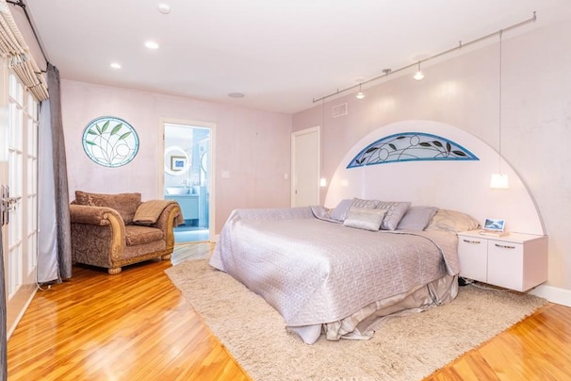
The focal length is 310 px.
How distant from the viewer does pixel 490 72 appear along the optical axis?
311 centimetres

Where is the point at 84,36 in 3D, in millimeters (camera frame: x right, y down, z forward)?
(-1953, -1497, 2981)

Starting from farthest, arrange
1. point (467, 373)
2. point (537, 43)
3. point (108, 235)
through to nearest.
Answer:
point (108, 235) → point (537, 43) → point (467, 373)

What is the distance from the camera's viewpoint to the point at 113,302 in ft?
8.70

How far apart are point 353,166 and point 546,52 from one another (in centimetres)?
246

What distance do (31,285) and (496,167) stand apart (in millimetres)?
4509

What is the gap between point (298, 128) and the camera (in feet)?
19.7

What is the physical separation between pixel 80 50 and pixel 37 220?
1827 mm

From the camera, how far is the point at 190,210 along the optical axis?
283 inches

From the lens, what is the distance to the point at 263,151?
590cm

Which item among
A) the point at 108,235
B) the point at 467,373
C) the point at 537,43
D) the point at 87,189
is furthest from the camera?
the point at 87,189

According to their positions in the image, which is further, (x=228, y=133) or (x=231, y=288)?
(x=228, y=133)

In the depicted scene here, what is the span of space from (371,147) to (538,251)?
90.0 inches

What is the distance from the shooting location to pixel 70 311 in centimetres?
244

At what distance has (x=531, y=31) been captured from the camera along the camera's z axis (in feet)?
9.26

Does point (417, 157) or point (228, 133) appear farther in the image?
point (228, 133)

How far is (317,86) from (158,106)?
2529 mm

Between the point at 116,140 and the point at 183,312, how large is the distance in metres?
3.26

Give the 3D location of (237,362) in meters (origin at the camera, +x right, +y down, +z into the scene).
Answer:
(-0.27, 0.98, 1.75)

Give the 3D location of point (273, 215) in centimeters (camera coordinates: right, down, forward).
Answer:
(-14, 30, 364)

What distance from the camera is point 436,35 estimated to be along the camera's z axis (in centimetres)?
289

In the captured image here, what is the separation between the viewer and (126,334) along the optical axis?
2.08m

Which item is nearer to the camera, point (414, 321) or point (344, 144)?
point (414, 321)
